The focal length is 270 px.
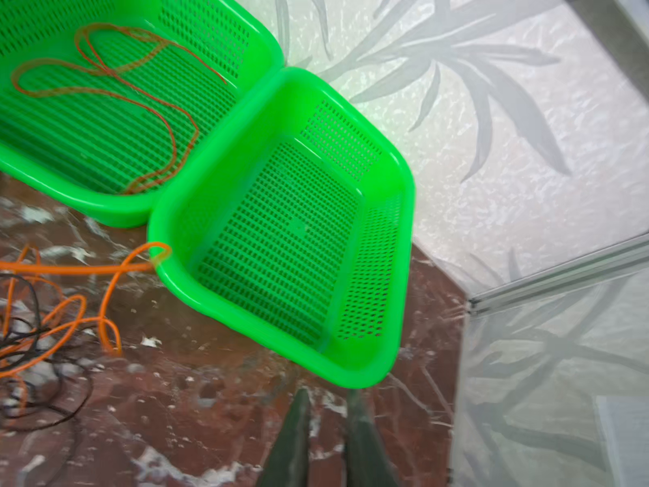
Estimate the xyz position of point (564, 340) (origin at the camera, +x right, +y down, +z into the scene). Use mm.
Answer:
(385, 146, 440)

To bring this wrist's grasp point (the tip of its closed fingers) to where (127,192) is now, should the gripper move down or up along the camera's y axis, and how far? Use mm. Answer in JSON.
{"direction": "up", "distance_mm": 104}

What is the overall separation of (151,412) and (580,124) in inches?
23.58

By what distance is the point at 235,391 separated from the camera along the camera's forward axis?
0.935ft

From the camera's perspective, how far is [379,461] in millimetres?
63

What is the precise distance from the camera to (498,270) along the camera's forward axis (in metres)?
0.560

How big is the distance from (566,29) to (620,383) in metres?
0.421

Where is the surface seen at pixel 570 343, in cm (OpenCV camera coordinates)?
(38.7, 14.7, 43.1)

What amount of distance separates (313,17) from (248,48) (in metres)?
0.112

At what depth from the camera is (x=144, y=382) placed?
0.824ft

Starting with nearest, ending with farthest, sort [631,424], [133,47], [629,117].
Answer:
[631,424]
[629,117]
[133,47]

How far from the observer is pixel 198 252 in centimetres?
31.0

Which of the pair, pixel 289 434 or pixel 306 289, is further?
pixel 306 289

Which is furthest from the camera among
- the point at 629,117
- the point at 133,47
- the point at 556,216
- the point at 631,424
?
the point at 556,216

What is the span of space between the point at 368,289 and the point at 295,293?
96 mm

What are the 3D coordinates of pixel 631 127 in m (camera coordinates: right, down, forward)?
(0.398, -0.140, 0.357)

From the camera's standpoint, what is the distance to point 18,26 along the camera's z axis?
0.295m

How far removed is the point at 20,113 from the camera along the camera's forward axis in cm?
28.8

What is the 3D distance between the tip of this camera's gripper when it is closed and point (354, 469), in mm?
33

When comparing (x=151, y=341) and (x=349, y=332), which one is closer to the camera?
(x=151, y=341)

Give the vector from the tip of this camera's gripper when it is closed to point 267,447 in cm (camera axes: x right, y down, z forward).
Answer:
(-5.7, 14.4, 18.4)

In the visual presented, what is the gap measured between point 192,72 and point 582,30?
524 millimetres

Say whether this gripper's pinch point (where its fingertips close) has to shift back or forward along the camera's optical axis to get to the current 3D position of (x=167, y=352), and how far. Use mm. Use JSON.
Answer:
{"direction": "forward", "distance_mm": 175}

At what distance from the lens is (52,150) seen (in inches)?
11.31

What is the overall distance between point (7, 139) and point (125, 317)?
206 millimetres

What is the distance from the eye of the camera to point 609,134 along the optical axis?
37.0 centimetres

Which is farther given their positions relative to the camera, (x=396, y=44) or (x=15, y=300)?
(x=396, y=44)
